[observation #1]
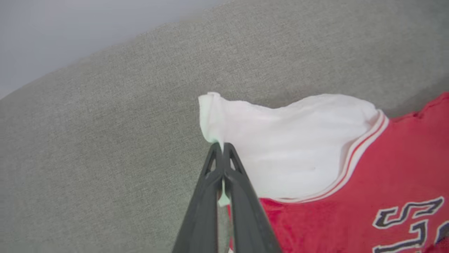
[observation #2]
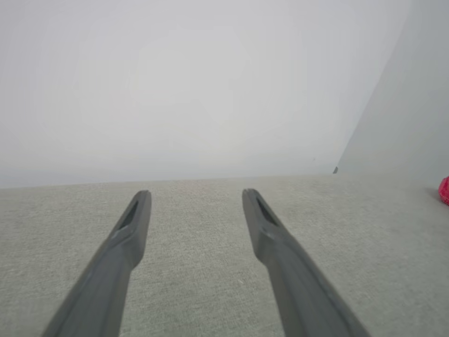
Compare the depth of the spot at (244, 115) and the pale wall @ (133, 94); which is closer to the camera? the pale wall @ (133, 94)
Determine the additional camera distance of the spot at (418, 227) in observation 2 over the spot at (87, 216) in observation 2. roughly 0.097 metres
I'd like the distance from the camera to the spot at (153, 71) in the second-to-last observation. roughly 0.195 metres
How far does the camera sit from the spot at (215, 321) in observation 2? roughly 0.168 metres
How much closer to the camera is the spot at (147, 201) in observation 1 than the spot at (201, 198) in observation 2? 0.134 metres
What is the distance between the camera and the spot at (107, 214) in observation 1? roughly 0.166 metres
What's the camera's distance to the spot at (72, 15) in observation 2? roughly 0.283 metres
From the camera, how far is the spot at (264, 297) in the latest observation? roughly 0.193 metres
